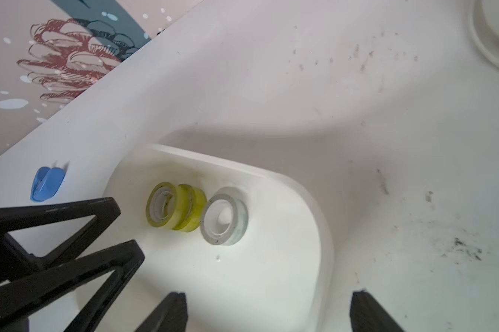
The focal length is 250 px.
1. How far does the hand have to reach forward to get level with the yellow tape at 174,210?
about 14.3 centimetres
2. Which way is the yellow tape at 174,210 from the fingertips, left or right, and how far?
left by 9.4 centimetres
